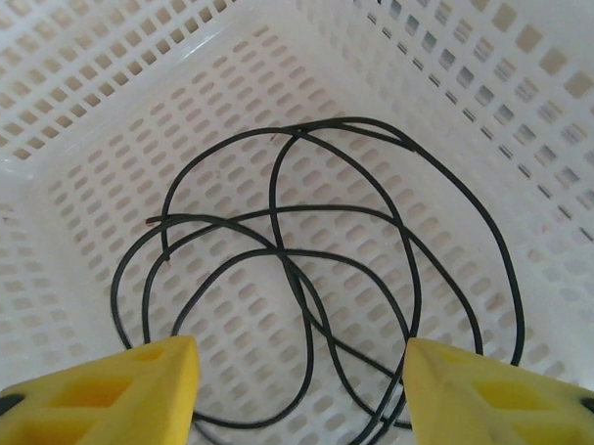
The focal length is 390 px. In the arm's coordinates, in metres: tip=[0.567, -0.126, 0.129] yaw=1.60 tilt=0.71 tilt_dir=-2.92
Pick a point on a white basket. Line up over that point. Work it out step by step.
White basket: at (116, 79)
Where the gripper would land: (334, 331)
Offset right in the picture: about -0.124 m
Offset up in the picture: about 0.141 m
Picture right, in the arm's axes = (cos(yaw), sin(yaw)) = (cos(1.60), sin(1.60)) = (-0.029, 1.000)
Picture up, in the arm's axes = (-sin(yaw), cos(yaw)) = (-1.000, -0.029)
Move = offset right * picture right + offset up * picture up = -0.124 * (-0.029, 1.000) + 0.141 * (-1.000, -0.029) = (-0.137, -0.128) m
Goal = tip + move = (0.567, -0.126) + (-0.137, -0.128) = (0.430, -0.254) m
Distance to move = sqrt((-0.137)^2 + (-0.128)^2) = 0.187 m
Lined up already (within 0.02 m)? 0.187 >= 0.02, so no
